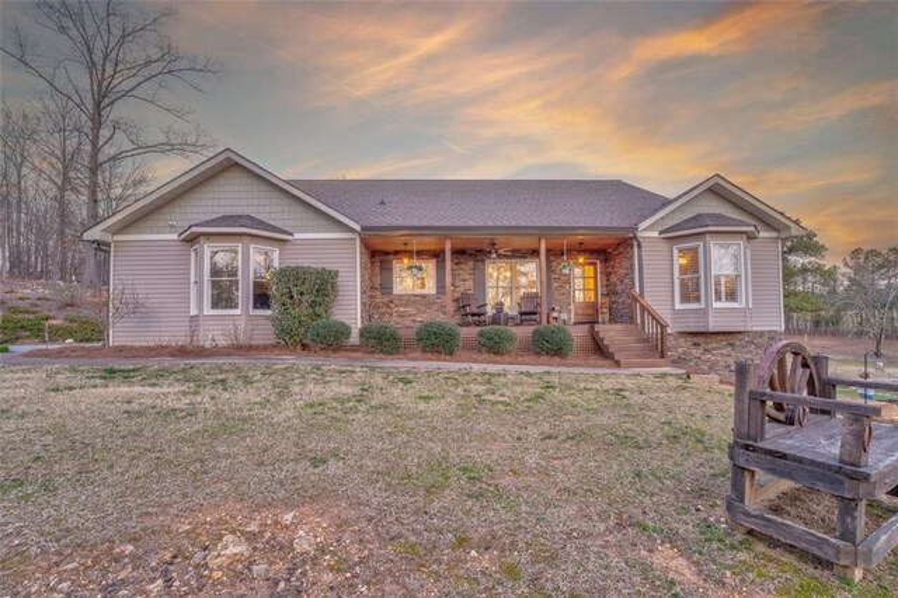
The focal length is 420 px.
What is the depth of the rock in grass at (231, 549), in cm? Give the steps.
Edge pixels: (206, 562), (250, 547)
Real size ≈ 26.2 cm
Size in pixels = sqrt((250 - 206)^2 + (562 - 547)^2) = 46 px
Distance from the camera = focal length * real size / size in pixels = 420 * 26.2 / 46 = 239.2 cm
